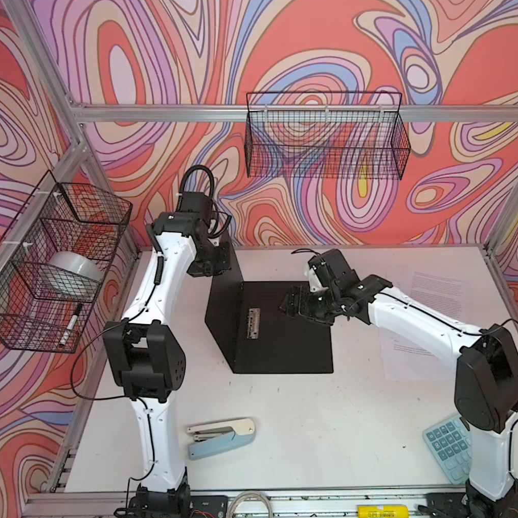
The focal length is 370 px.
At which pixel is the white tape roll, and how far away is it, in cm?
(79, 275), 71.3 cm
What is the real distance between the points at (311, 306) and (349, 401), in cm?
27.9
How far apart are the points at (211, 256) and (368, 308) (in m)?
0.358
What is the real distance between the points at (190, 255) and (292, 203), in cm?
56.8
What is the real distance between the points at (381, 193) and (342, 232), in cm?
18.4
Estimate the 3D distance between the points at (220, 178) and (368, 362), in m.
0.666
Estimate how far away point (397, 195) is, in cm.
114.5
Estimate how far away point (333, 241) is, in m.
1.278
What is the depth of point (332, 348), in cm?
99.5
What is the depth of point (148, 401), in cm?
57.7
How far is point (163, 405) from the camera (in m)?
0.579
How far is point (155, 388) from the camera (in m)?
0.565
